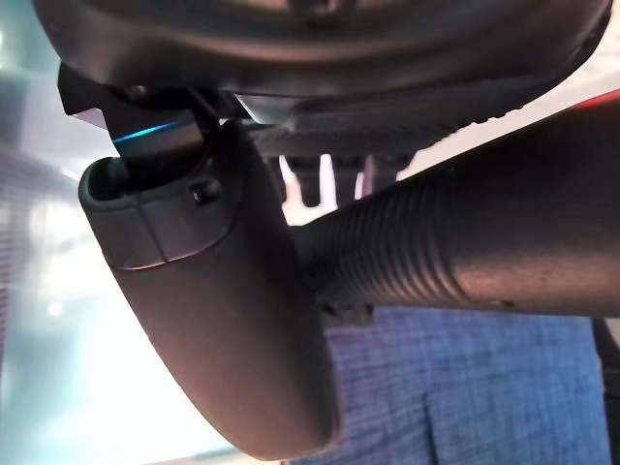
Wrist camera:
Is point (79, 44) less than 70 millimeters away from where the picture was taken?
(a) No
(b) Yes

(b) Yes

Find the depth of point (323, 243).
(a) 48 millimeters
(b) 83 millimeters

(b) 83 millimeters

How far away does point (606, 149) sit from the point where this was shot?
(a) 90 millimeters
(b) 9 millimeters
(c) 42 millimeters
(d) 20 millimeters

(c) 42 millimeters

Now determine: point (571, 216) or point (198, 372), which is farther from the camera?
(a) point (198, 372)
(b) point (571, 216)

(a) point (198, 372)

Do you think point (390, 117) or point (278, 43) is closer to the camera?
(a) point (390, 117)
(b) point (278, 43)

(b) point (278, 43)

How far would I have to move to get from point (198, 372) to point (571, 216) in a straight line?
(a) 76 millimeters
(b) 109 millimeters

(a) 76 millimeters

